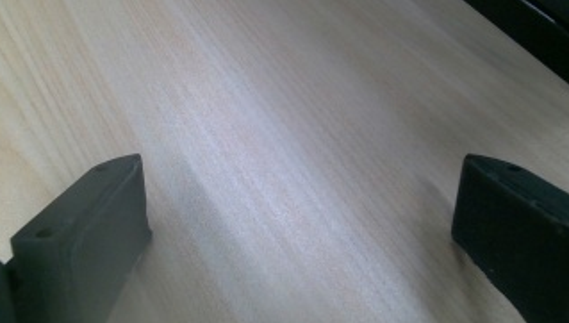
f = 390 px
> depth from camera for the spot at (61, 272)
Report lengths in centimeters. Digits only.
5.7
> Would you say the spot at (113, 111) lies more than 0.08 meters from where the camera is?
yes
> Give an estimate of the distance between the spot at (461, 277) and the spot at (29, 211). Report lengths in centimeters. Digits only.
11.5
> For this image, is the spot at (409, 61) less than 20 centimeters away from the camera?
yes
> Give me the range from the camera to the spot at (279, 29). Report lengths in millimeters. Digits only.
136
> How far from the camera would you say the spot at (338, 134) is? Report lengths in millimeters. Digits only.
117
